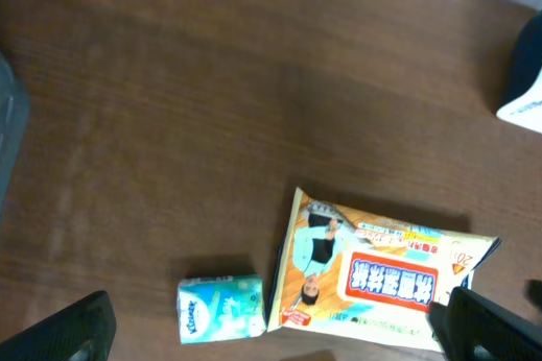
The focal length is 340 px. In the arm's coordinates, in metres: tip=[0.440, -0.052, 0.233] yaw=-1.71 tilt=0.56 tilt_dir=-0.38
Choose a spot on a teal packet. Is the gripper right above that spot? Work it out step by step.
Teal packet: pixel (220, 302)
Spot straight below the gripper: (245, 243)
Offset right in the image ~ -0.022 m
Offset up in the image ~ -0.050 m
Image right, in the arm's axes = (cos(yaw), sin(yaw)) = (cos(-1.71), sin(-1.71)) = (-0.139, -0.990)
Image up, in the arm's axes = (-sin(yaw), cos(yaw)) = (0.990, -0.139)
Move = offset right * image right + offset up * image up = -0.022 * (-0.139, -0.990) + (-0.050) * (0.990, -0.139) = (-0.046, 0.029) m
Target = tip + move = (0.440, -0.052) + (-0.046, 0.029) = (0.394, -0.023) m
Distance to move = sqrt((-0.046)**2 + 0.029**2) = 0.054 m
Lined up (within 0.02 m)? 0.054 >= 0.02, so no
